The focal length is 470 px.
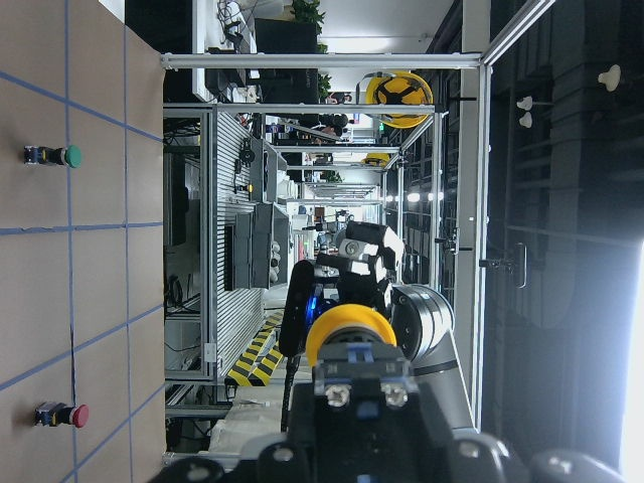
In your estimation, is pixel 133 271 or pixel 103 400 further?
pixel 133 271

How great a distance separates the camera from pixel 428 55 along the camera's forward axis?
1.256 meters

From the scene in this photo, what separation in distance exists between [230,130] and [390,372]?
2158mm

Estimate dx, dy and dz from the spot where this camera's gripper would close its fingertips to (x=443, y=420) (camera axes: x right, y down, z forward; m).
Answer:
(0.018, -0.011, -0.039)

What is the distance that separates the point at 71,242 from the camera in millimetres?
906

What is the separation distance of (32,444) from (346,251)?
2.613 ft

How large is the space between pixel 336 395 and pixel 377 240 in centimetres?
16.9

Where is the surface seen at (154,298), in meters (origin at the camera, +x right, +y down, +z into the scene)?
(-0.479, 0.155, 1.313)

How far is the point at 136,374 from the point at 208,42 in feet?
4.781

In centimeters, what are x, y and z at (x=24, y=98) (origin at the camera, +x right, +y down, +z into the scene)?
(-49.1, -23.8, 76.1)

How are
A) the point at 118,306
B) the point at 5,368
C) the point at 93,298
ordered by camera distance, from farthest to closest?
the point at 118,306, the point at 93,298, the point at 5,368

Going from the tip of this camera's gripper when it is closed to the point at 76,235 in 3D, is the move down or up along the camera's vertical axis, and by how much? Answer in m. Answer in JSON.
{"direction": "up", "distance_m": 0.072}

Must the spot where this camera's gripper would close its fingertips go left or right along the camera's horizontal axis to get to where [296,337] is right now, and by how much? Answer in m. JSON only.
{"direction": "left", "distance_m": 0.037}

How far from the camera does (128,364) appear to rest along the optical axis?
115.2 centimetres

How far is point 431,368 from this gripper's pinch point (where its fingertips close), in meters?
0.318

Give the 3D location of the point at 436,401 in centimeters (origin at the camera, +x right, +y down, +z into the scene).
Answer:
(3.1, 4.4, 12.9)

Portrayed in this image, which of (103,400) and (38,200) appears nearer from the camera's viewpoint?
(38,200)

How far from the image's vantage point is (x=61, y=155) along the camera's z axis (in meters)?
0.766

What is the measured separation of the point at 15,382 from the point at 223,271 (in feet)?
4.435

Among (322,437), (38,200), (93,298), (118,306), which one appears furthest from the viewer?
(118,306)

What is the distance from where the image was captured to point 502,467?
4.17 inches

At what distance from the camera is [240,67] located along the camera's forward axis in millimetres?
1323

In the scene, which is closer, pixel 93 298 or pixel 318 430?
pixel 318 430

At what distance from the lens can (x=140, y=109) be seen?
3.947ft

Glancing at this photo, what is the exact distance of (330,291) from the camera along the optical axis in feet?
1.283

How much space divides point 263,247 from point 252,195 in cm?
42.4

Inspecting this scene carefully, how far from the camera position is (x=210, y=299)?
1.951 metres
